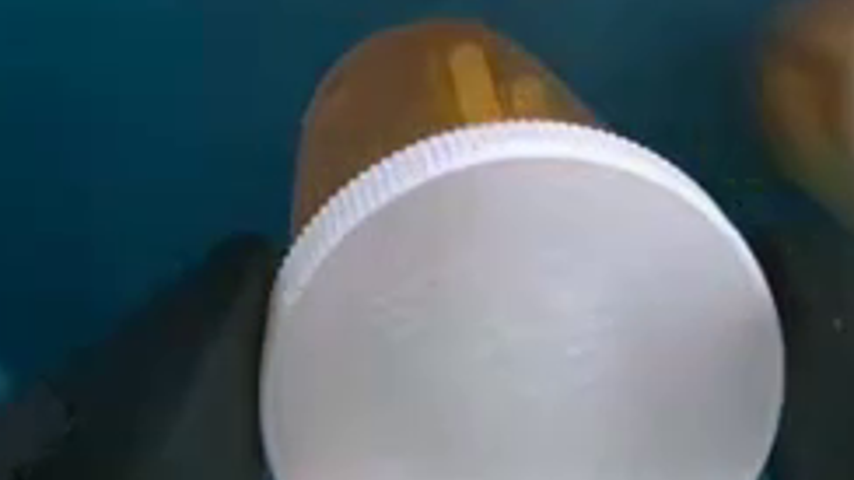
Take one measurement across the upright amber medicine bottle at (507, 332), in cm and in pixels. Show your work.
Actual span: about 4.2 cm
Edge pixels: (275, 287), (780, 386)
Apparent span = sqrt((780 - 275)^2 + (386 - 287)^2) = 515 px
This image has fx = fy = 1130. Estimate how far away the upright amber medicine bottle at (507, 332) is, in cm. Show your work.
Distance = focal length * actual span / apparent span = 1130 * 4.2 / 515 = 9.2 cm
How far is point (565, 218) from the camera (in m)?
0.091
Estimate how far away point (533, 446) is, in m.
0.094
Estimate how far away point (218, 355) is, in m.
0.082
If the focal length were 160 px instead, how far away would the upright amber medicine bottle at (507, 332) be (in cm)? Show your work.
Distance = focal length * actual span / apparent span = 160 * 4.2 / 515 = 1.3 cm
